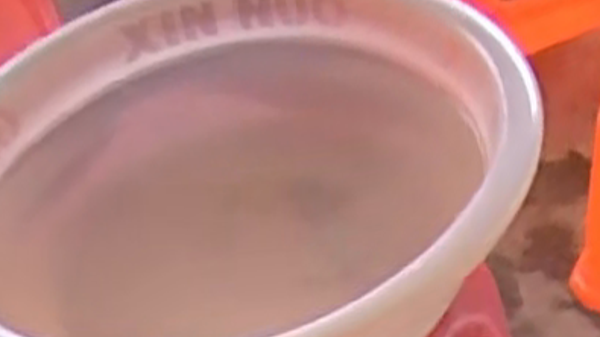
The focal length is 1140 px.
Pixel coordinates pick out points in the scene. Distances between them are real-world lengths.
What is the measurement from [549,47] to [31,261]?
0.70 meters

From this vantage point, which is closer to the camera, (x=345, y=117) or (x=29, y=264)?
(x=29, y=264)

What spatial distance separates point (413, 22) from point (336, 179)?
7.00 inches

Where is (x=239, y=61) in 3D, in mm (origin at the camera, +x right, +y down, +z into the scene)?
(-45, -81, 880)

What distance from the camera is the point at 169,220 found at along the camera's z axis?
77.7cm

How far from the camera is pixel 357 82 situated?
2.901ft

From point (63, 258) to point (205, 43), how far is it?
0.673 feet

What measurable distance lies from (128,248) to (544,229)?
0.52 metres

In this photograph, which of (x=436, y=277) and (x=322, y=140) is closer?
(x=436, y=277)

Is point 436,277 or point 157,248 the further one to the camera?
point 157,248

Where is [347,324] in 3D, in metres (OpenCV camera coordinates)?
(0.023, 0.077, 0.561)

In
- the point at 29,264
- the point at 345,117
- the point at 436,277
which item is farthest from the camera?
the point at 345,117

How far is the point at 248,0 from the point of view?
90.3 cm

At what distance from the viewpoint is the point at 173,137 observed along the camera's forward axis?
816 millimetres

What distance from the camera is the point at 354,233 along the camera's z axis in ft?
2.59

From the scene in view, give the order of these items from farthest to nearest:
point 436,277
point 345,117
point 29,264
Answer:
1. point 345,117
2. point 29,264
3. point 436,277

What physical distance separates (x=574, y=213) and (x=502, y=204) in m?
0.61

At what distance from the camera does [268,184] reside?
0.74 metres

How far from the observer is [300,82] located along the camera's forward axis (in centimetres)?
87.9

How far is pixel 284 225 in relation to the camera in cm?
76.9

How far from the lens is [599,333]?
1111mm

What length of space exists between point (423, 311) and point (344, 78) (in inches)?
12.15

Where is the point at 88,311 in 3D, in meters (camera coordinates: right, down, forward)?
(-0.149, 0.102, 0.823)
